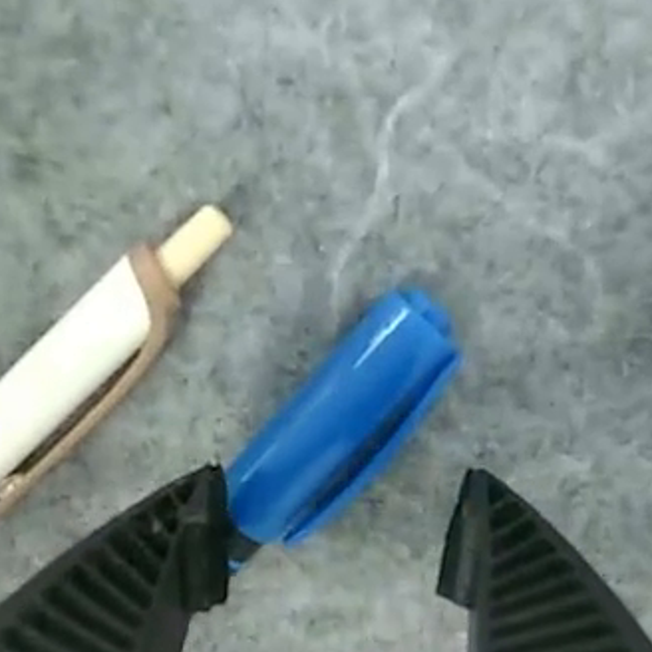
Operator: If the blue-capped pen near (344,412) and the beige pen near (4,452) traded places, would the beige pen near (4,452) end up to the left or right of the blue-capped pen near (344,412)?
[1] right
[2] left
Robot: 1
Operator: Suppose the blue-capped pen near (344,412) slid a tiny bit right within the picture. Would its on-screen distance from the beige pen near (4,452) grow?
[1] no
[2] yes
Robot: 2
